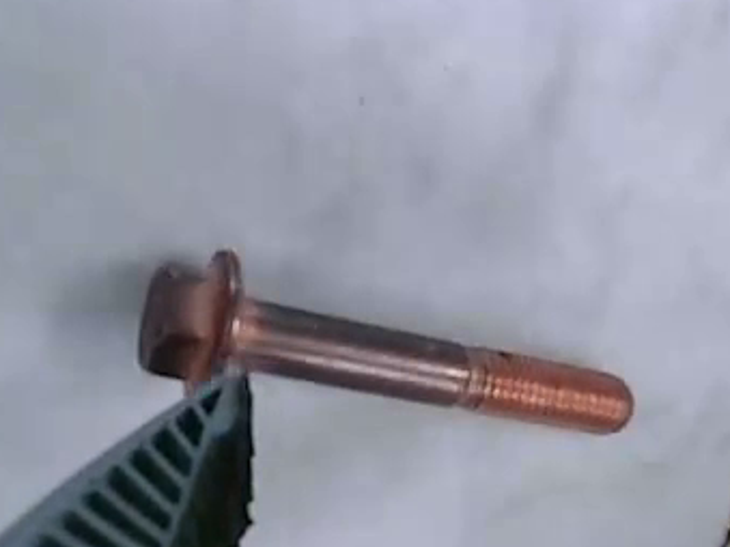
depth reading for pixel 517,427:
152 mm
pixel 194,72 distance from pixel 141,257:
27 mm
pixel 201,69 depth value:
136 mm
